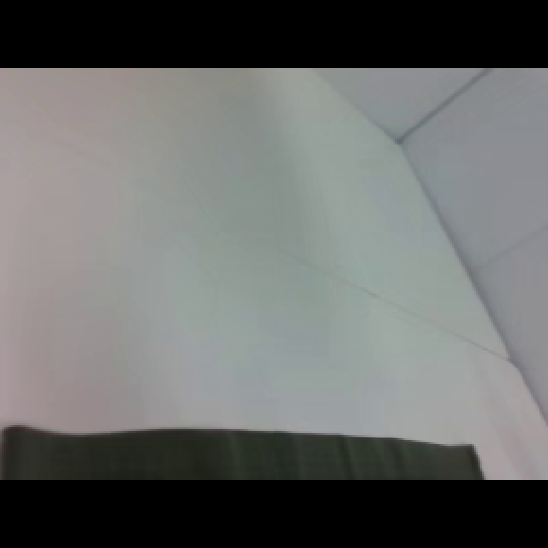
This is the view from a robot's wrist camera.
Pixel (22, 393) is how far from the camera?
Approximately 25.1 cm.
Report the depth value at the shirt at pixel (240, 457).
Approximately 32.7 cm.
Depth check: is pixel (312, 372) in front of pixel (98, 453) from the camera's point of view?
No.
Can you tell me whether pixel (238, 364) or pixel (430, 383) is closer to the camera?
Pixel (238, 364).
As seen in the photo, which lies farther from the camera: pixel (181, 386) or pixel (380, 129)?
Pixel (380, 129).
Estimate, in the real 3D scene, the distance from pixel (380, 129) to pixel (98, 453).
Approximately 107.1 cm.
